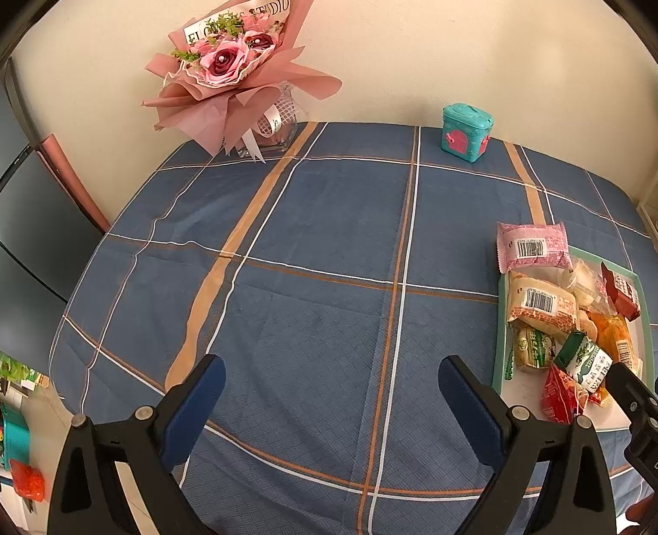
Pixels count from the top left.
Depth of the surface at 406,365 from the viewer?
a: 18 in b: 8 in c: 37 in
b
Is it the case that the surface at 513,285 is closer to the camera than the surface at 242,217?
a: No b: Yes
b
Depth to the surface at 445,345, please.
a: 15 in b: 9 in
b
Report the depth value at the surface at 442,339.
a: 9 in b: 18 in
a
If I'm looking through this camera, how far away is the surface at 114,373?
a: 6 in b: 9 in
b
Distance of the surface at 114,373 relative to the surface at 242,217?
a: 11 in b: 6 in c: 3 in
a
Give an estimate of the distance between the surface at 284,470 and the surface at 442,339.
a: 7 in b: 3 in c: 2 in
a
What depth does the camera see the surface at 284,470 at?
a: 11 in b: 7 in c: 20 in
b
